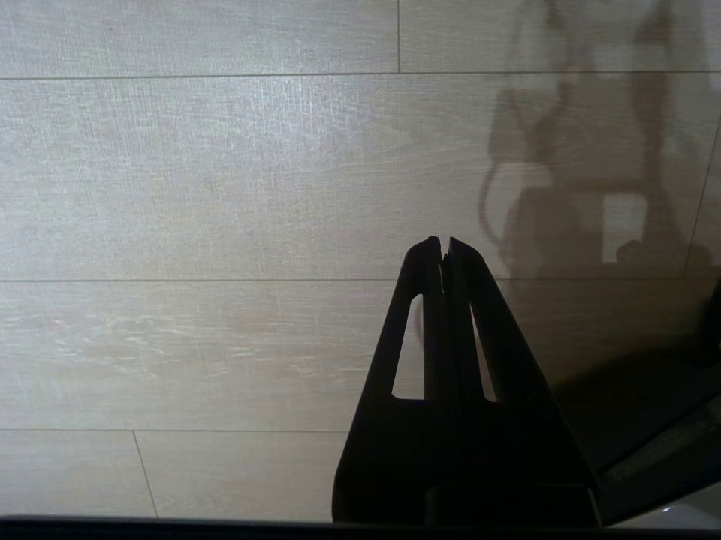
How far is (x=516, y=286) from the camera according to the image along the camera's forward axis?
0.487 metres

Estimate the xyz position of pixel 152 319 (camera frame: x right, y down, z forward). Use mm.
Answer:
(-221, 53, 541)

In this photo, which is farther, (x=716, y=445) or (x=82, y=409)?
(x=82, y=409)

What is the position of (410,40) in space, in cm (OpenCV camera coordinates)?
(4.3, -19.4, 41.1)

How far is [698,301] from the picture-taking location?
47.4 cm

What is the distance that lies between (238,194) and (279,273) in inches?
3.42

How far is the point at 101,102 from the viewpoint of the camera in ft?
1.502

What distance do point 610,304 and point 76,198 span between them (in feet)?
1.783

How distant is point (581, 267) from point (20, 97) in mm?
547

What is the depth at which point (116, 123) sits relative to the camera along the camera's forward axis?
1.523 ft

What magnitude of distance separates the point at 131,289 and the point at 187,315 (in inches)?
2.46

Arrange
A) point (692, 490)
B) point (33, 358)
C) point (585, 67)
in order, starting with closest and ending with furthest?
point (692, 490) → point (585, 67) → point (33, 358)

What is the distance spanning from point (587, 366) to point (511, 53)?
0.332 metres

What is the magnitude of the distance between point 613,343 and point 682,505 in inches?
9.75

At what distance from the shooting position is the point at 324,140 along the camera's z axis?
0.450m

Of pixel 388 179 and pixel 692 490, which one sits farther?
pixel 388 179

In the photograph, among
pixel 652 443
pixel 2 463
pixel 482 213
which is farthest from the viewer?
pixel 2 463

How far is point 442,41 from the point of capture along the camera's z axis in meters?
0.408

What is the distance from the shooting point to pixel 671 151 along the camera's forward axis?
1.384 feet

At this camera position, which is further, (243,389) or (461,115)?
(243,389)

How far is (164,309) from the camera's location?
21.05 inches

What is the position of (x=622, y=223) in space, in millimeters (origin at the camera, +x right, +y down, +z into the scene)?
(253, -46, 452)

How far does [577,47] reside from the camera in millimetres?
398
